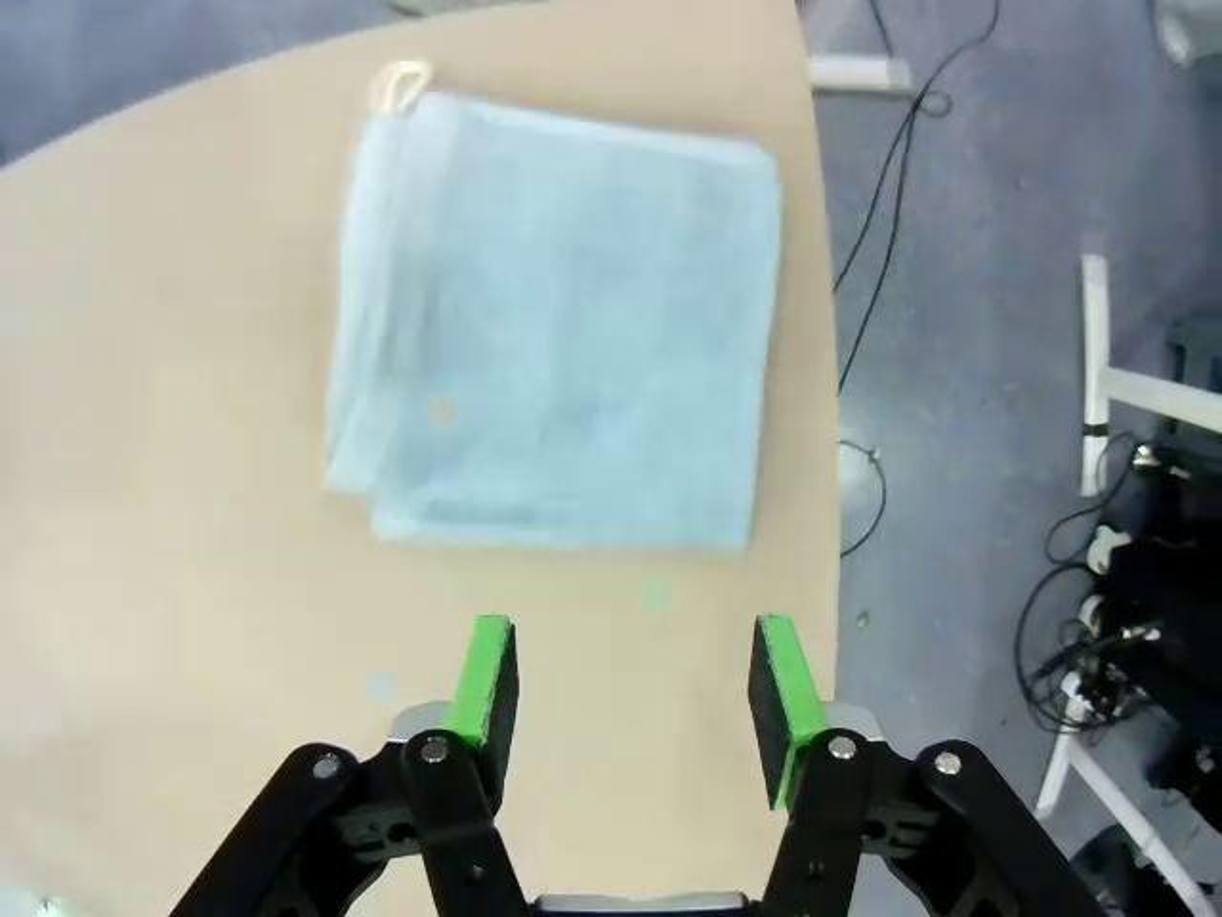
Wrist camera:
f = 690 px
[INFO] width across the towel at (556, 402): 17.7 cm.
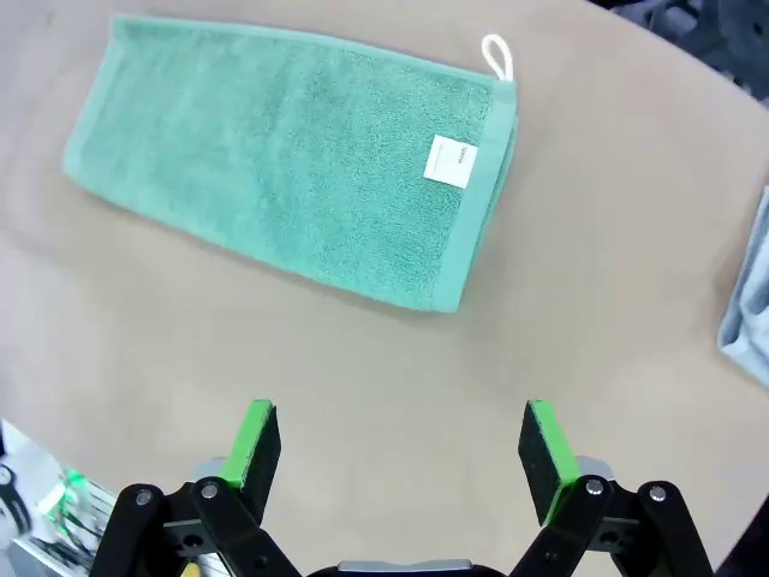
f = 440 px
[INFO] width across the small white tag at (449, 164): 3.2 cm.
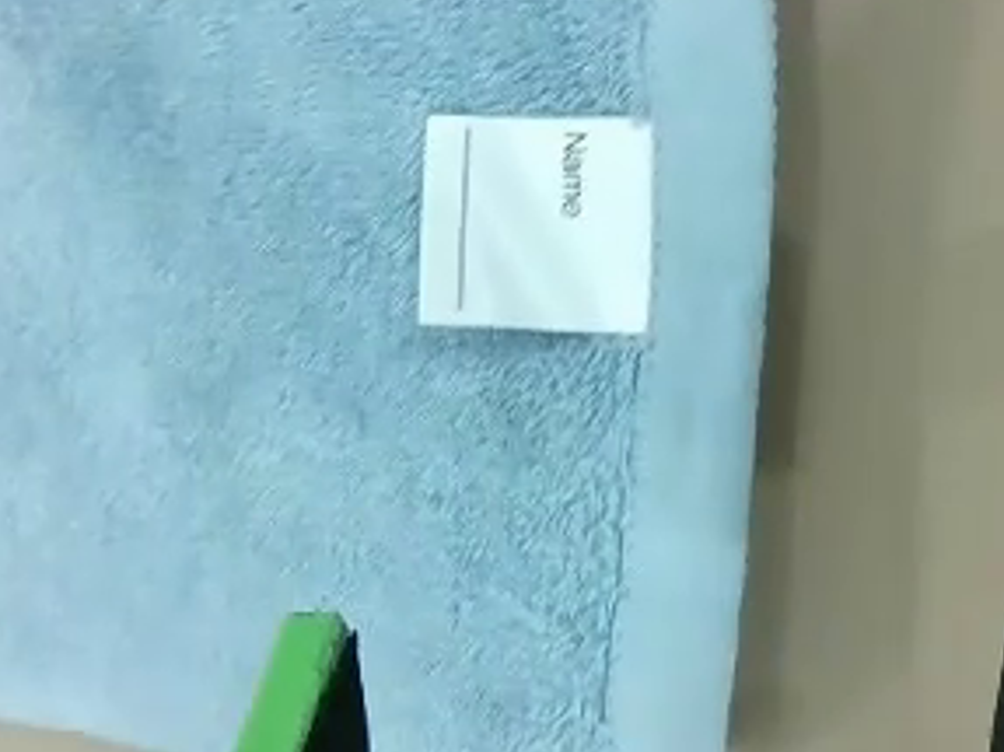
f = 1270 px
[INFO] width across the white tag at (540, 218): 3.5 cm.
